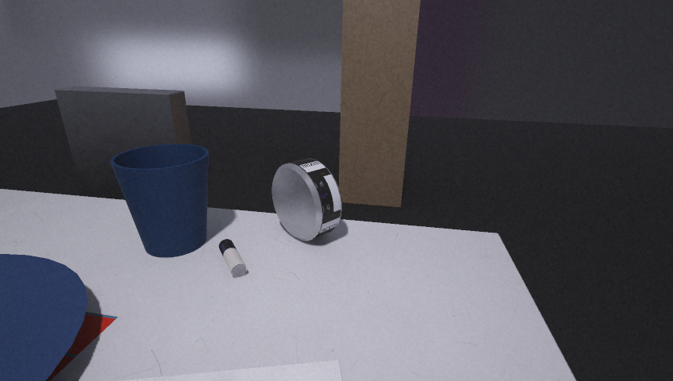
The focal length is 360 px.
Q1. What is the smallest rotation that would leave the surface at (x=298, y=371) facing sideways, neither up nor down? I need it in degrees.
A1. 90

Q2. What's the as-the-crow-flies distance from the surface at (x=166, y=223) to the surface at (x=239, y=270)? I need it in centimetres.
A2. 8.3

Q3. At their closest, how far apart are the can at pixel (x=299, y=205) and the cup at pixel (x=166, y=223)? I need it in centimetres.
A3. 6.7

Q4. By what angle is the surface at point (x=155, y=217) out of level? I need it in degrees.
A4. 82

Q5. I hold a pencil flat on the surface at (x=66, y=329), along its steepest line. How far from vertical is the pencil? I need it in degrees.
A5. 67

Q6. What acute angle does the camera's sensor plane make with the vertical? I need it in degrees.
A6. 22

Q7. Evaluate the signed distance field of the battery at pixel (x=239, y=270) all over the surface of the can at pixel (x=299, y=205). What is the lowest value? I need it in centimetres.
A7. 5.9

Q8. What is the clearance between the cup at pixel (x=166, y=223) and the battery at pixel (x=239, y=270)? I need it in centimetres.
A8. 2.4

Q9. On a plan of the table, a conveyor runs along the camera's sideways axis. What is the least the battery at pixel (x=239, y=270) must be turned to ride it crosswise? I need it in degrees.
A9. 30

